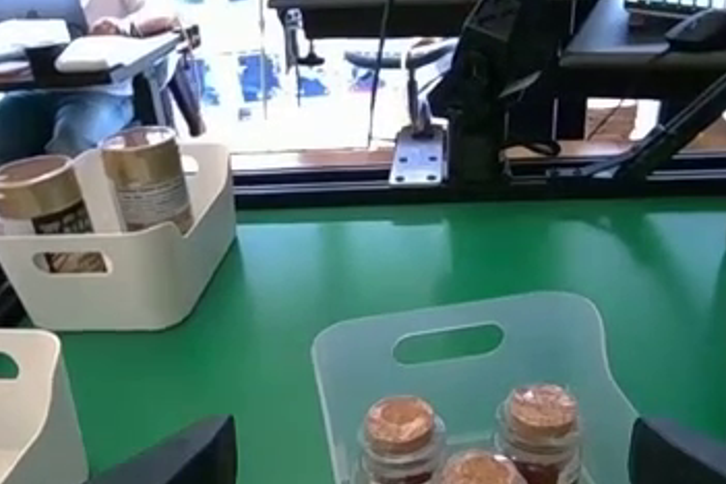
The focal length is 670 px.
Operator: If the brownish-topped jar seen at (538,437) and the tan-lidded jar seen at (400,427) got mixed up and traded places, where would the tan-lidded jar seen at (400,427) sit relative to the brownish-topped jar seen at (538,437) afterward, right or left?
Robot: Right.
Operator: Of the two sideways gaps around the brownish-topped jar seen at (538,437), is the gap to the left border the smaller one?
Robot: No.
